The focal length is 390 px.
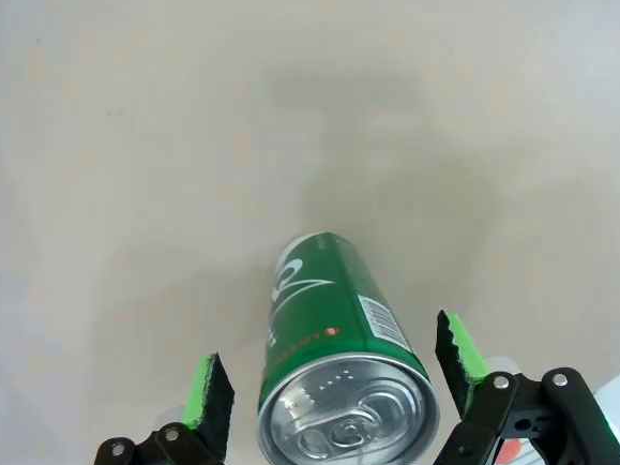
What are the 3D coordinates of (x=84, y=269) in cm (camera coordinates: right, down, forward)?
(-14.4, 2.3, 21.9)

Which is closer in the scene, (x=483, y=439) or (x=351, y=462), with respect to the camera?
(x=483, y=439)

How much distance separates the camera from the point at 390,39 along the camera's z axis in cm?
19.4

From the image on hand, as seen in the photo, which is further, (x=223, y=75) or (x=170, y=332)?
(x=170, y=332)

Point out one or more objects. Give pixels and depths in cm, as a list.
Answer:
- can [323,312]: 11.1 cm

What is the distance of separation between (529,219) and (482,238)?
0.121ft

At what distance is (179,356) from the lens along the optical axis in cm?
23.6

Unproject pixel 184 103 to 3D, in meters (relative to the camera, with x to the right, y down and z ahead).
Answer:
(-0.069, -0.071, 0.199)

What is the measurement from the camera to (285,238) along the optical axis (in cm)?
22.0

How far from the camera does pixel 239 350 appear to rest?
237 millimetres

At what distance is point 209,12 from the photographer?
0.611ft

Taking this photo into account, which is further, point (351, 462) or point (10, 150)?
point (10, 150)

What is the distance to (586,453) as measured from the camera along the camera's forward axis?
66 mm

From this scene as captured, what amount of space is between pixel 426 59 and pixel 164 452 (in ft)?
0.713

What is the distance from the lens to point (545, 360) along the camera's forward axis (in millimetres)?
250

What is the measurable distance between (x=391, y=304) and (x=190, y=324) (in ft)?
0.413

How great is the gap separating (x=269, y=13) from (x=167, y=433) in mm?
200

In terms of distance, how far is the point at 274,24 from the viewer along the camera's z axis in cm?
19.0
